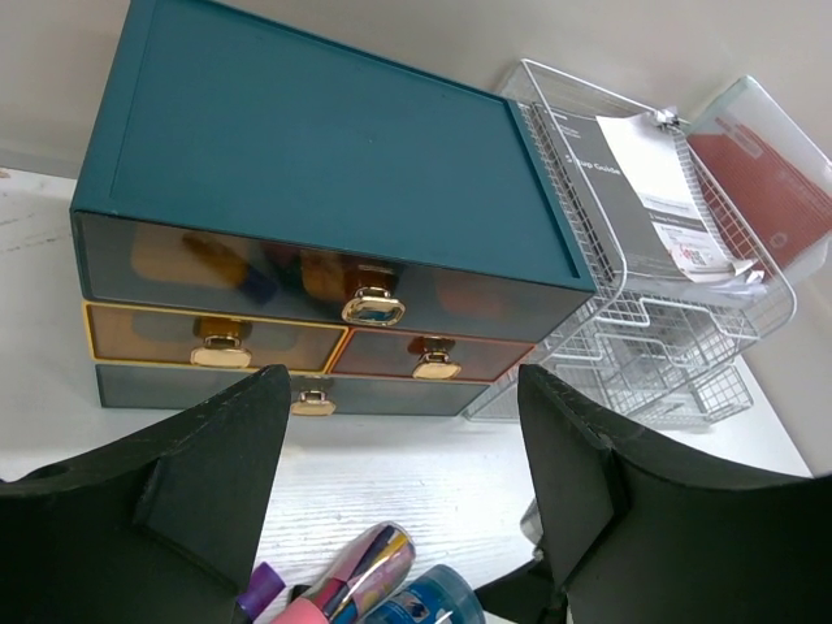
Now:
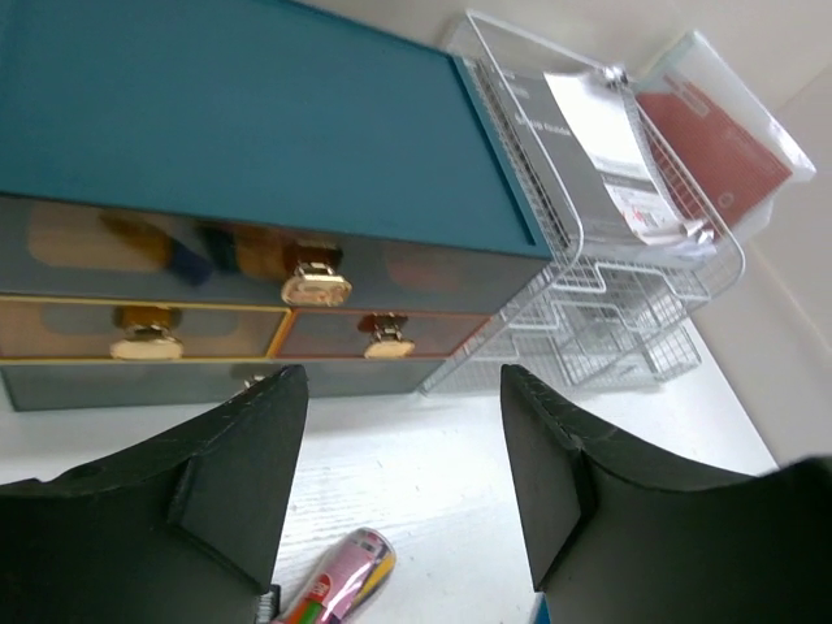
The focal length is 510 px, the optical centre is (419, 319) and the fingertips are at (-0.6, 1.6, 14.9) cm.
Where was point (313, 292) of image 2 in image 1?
[370, 312]
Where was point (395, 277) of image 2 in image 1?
[445, 303]
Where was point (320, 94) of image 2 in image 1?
[383, 134]
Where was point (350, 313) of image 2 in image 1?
[402, 334]
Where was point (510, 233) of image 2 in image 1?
[554, 265]
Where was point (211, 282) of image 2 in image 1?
[278, 299]
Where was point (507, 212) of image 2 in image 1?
[553, 245]
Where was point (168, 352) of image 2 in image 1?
[238, 361]
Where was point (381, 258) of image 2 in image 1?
[433, 284]
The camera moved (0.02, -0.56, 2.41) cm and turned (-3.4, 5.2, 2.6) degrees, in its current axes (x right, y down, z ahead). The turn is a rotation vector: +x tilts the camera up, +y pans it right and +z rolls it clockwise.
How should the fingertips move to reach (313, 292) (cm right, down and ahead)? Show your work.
In image 1: (370, 312)
Lens distortion: small
Corrected for the turn = (370, 312) rotated by (3.4, -5.2, -2.6) degrees = (322, 285)
Shift in x = 322 - 313 = 9 px, too small to triangulate
Estimated depth: about 29.2 cm
Right of the camera = (x - centre x) * depth / focal length = (313 - 419) * 29.2 / 510 = -6.1 cm
Down from the camera = (y - centre y) * depth / focal length = (292 - 319) * 29.2 / 510 = -1.5 cm
Offset = (right, down, depth) - fingertips = (-6.1, -1.5, 29.2) - (-0.6, 1.6, 14.9) = (-5.5, -3.1, 14.3) cm
Would the fingertips close on that exact spot? no
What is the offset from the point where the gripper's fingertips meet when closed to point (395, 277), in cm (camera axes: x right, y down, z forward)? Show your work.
In image 1: (445, 303)
Lens distortion: small
Corrected for the turn = (445, 303) rotated by (3.4, -5.2, -2.6) degrees = (397, 273)
Shift in y = 273 - 277 = -4 px, too small to triangulate
Estimated depth: about 32.8 cm
Right of the camera = (x - centre x) * depth / focal length = (395 - 419) * 32.8 / 510 = -1.5 cm
Down from the camera = (y - centre y) * depth / focal length = (277 - 319) * 32.8 / 510 = -2.7 cm
Offset = (right, down, depth) - fingertips = (-1.5, -2.7, 32.8) - (-0.6, 1.6, 14.9) = (-0.9, -4.3, 17.9) cm
Would the fingertips close on that exact spot? no
